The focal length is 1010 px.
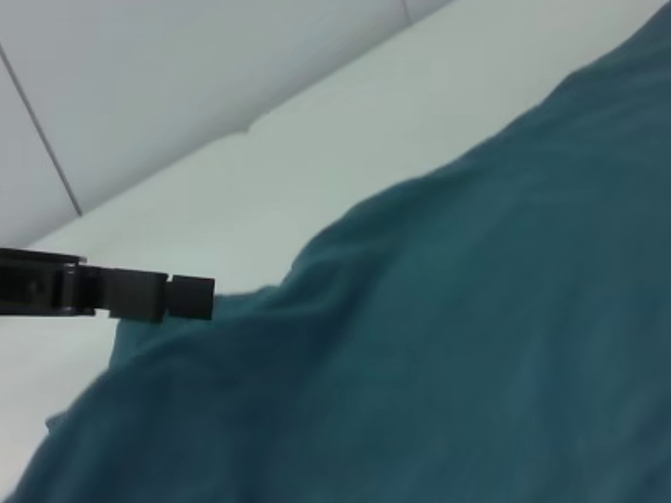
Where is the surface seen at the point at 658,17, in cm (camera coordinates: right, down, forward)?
(23.6, -17.2, 75.7)

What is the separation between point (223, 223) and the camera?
73.1 centimetres

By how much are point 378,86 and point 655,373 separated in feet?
1.613

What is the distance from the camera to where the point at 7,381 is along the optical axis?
0.634m

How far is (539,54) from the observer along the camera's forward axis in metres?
0.802

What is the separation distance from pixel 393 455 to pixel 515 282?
130 millimetres

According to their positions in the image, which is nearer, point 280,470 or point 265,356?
point 280,470

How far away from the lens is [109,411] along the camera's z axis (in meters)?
0.503

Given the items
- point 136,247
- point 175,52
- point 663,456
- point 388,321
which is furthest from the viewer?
point 175,52

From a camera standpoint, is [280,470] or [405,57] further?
[405,57]

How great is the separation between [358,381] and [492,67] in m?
0.401

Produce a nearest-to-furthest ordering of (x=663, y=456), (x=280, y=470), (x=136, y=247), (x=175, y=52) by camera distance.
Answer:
(x=663, y=456)
(x=280, y=470)
(x=136, y=247)
(x=175, y=52)

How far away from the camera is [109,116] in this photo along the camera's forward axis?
2.827 feet

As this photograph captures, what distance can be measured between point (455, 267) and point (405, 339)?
6.5 cm

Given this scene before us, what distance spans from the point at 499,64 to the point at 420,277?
31.5 cm

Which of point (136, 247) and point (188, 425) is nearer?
point (188, 425)

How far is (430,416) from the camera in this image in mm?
451

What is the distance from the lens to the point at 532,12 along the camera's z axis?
896mm

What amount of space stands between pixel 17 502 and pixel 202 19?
1.714 feet

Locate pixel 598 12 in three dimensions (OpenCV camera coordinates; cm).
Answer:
(21.4, -19.6, 84.0)

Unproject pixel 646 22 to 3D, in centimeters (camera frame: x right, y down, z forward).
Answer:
(22.7, -16.8, 75.5)

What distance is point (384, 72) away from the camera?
89.6 centimetres

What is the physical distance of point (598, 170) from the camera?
0.599m
